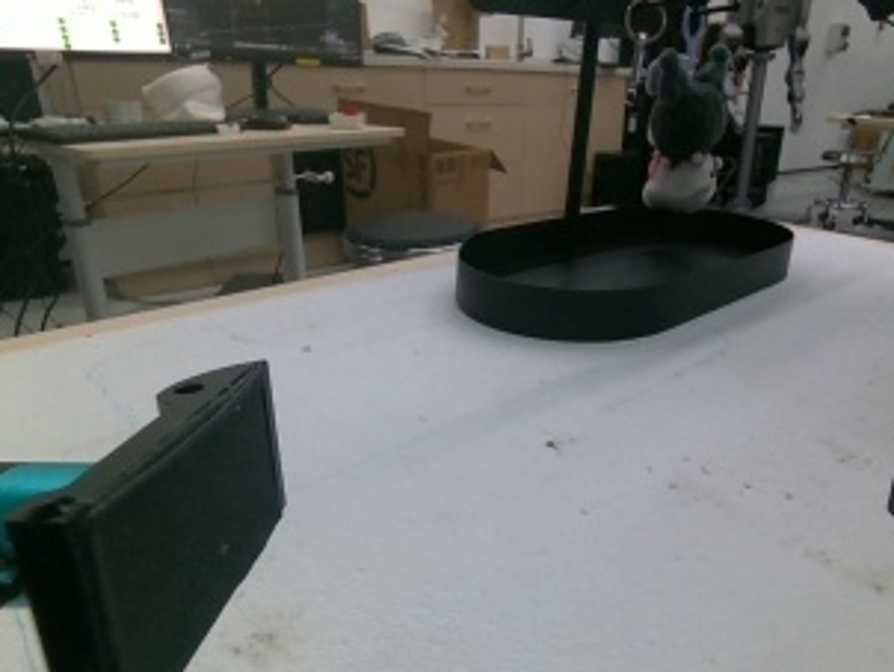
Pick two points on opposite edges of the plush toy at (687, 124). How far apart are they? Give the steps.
Real size ≈ 11.3 cm
Edge pixels: (685, 211), (689, 60)
Size in the image = √((689 − 685)² + (211 − 60)²) = 151 px
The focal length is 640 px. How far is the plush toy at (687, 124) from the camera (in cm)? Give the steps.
Depth = focal length × real size / size in the image = 640 × 11.3 / 151 = 47.9 cm
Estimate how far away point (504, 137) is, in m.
2.915
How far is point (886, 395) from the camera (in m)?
0.305
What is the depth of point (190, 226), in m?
1.840
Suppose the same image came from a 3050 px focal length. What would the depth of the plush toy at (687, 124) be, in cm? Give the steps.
Depth = focal length × real size / size in the image = 3050 × 11.3 / 151 = 228.2 cm
